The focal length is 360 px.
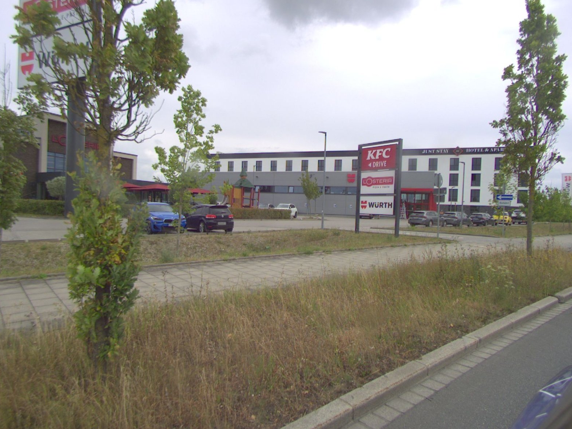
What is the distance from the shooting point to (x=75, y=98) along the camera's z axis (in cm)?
274

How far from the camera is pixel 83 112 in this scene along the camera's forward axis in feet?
9.16

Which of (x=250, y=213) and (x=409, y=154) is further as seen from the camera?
(x=409, y=154)

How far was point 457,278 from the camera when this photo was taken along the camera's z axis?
8034 millimetres

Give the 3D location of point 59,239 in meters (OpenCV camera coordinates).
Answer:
(-8.87, 0.95, 13.58)

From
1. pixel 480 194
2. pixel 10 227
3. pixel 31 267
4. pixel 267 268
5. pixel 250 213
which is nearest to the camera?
pixel 267 268

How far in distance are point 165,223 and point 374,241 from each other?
947 centimetres

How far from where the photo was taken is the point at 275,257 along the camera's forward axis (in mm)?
9543

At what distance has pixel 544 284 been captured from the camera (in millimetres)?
7155

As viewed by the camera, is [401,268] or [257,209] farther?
[257,209]

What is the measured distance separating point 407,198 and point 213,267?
176 ft

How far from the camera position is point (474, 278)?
26.9ft

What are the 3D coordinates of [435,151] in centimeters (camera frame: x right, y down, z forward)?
(3191, -1297, 7978)

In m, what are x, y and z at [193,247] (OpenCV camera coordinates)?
(-4.18, 1.44, 16.02)

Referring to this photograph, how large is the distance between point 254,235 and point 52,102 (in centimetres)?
1585

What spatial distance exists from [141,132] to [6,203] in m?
35.5

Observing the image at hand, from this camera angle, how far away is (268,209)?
3580 cm

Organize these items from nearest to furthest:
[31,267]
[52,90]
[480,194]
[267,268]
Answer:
1. [52,90]
2. [267,268]
3. [31,267]
4. [480,194]

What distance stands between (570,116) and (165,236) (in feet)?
48.4

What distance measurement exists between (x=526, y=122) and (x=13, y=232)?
1985 centimetres

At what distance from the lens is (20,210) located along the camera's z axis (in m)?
29.2

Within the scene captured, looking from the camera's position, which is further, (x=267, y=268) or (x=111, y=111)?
(x=267, y=268)

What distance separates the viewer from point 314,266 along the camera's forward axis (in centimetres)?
865
